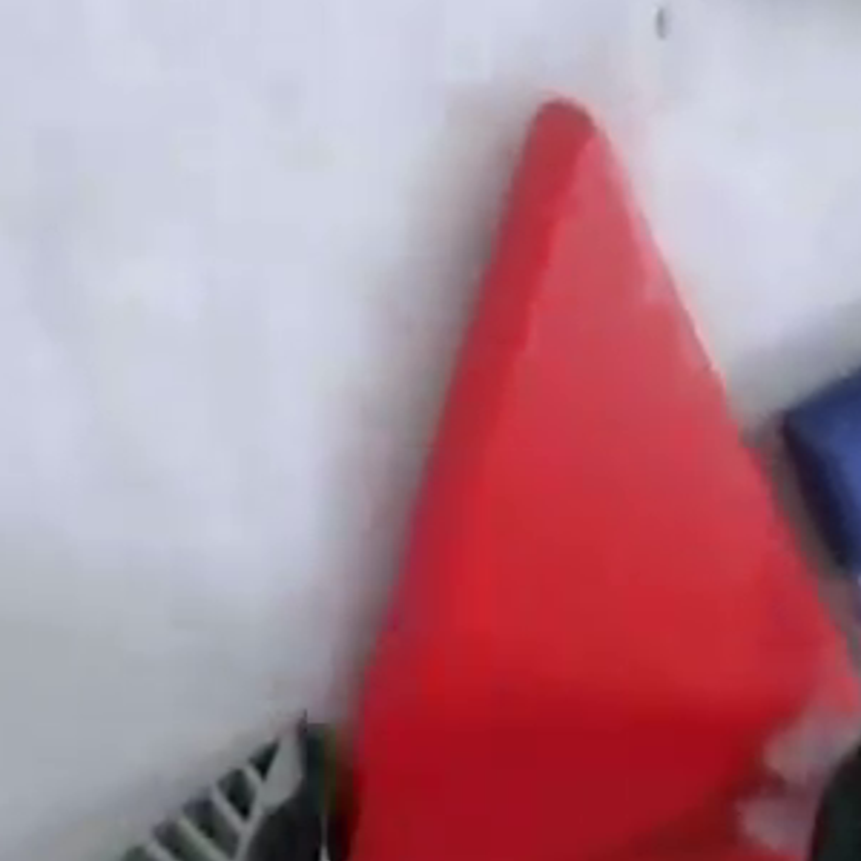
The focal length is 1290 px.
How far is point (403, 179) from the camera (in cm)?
9.7
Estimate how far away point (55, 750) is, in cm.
11.4
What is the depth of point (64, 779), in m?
0.116
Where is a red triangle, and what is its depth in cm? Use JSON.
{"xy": [607, 632], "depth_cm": 11.2}
